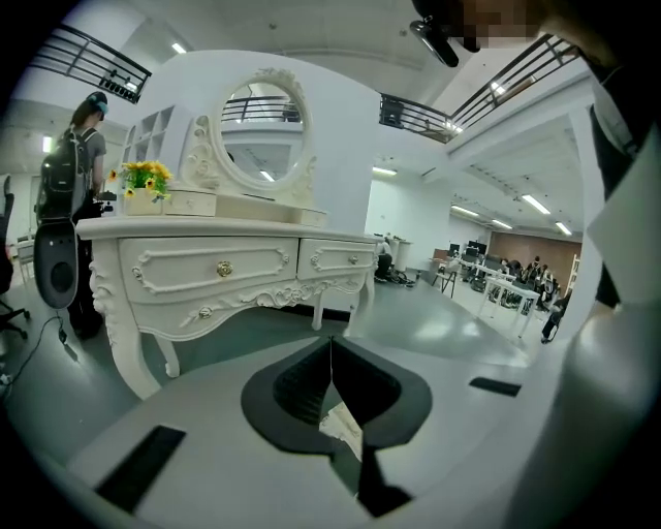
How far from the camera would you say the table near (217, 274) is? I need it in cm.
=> Close to 27.4 centimetres.
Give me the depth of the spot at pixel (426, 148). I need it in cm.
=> 233.4 centimetres or so.
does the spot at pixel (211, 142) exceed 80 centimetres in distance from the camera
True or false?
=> False.
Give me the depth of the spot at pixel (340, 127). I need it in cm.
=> Estimated at 94.6 centimetres.
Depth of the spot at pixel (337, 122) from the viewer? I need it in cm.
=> That's 93.2 centimetres.
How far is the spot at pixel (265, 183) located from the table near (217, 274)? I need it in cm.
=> Approximately 55.6 centimetres.
